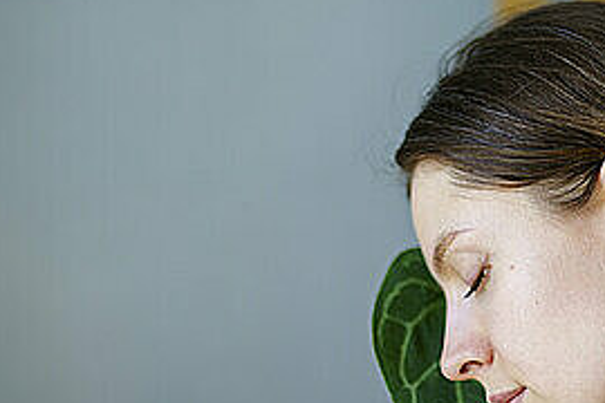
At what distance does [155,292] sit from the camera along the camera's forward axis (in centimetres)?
196

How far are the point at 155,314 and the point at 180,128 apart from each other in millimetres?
294

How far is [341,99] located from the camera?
2.02 meters

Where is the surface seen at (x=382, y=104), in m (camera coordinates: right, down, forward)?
(0.13, -0.16, 2.04)

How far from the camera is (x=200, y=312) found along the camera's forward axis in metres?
1.99

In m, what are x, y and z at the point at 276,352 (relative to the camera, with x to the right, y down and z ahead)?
(-0.04, 0.25, 2.04)

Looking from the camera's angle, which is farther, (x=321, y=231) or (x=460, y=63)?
(x=321, y=231)

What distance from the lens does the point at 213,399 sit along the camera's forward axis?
2.01m

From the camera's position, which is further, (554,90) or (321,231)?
(321,231)

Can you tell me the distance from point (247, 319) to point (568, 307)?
1294 millimetres

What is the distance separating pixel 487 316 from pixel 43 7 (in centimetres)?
124

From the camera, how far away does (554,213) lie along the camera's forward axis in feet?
2.50

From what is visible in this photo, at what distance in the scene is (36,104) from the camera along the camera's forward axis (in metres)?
1.87

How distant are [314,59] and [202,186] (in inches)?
10.8

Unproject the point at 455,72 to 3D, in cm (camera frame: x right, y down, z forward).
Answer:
(11, -9, 87)

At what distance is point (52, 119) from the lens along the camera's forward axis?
188 cm

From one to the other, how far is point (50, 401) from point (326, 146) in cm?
59

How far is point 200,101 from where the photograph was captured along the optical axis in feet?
6.41

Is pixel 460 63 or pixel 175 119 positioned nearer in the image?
pixel 460 63

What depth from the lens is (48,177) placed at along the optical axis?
189 cm

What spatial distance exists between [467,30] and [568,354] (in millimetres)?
1403
